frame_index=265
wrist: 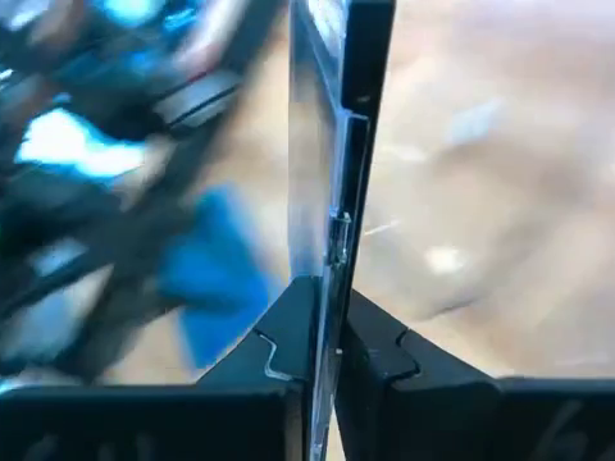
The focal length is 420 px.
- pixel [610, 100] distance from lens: 11 in.
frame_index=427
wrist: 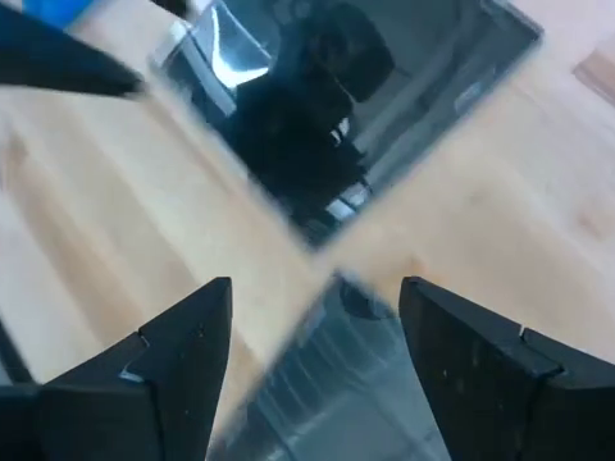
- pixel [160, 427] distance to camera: 2 in.
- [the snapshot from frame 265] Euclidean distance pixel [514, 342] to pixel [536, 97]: 7 in.
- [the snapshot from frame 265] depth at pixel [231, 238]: 18 in.
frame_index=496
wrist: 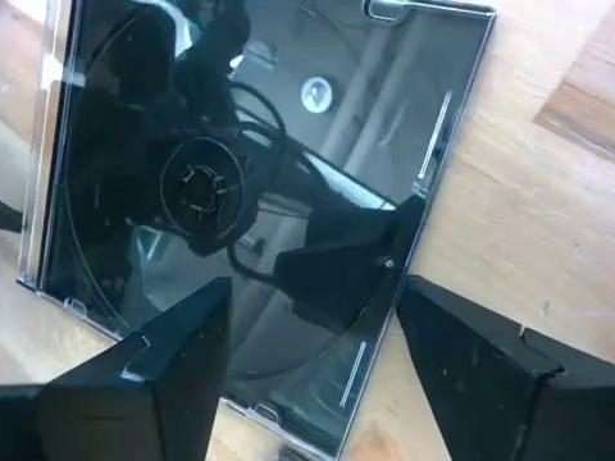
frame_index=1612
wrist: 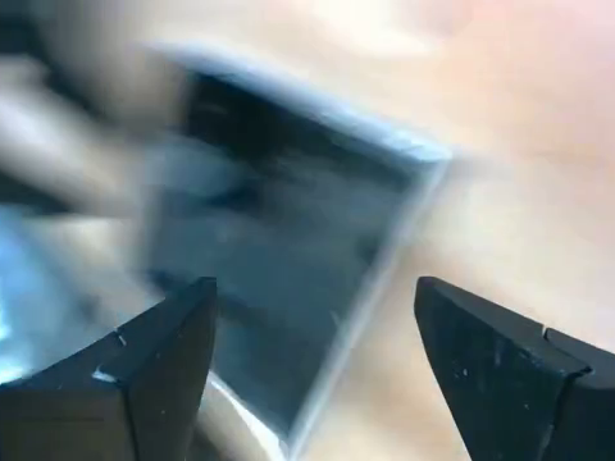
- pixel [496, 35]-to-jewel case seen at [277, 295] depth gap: 2 in.
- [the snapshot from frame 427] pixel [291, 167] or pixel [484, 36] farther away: Pixel [291, 167].
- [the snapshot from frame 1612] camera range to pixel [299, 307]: 7 in.
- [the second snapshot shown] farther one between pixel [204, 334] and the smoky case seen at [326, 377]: The smoky case seen at [326, 377].
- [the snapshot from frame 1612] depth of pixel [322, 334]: 7 in.
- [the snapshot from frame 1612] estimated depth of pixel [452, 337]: 3 in.
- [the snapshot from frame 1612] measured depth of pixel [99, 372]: 2 in.
